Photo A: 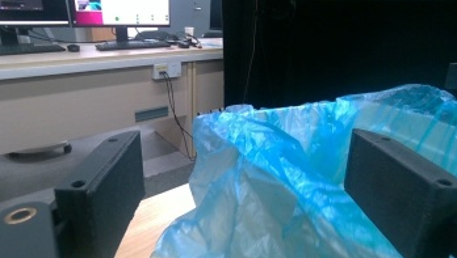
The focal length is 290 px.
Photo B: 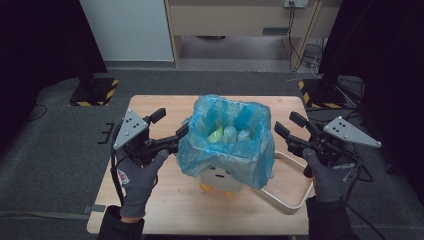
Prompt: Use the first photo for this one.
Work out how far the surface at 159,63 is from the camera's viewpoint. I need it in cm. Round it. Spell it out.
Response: One hundred fifty-six centimetres

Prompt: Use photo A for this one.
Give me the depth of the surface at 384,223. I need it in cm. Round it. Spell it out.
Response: Nine centimetres

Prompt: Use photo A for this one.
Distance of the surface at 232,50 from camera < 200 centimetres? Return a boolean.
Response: True

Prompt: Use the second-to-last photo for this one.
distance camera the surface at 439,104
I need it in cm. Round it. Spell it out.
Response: Twenty-four centimetres

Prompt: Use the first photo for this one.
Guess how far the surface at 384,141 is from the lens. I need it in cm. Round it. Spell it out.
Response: Nine centimetres

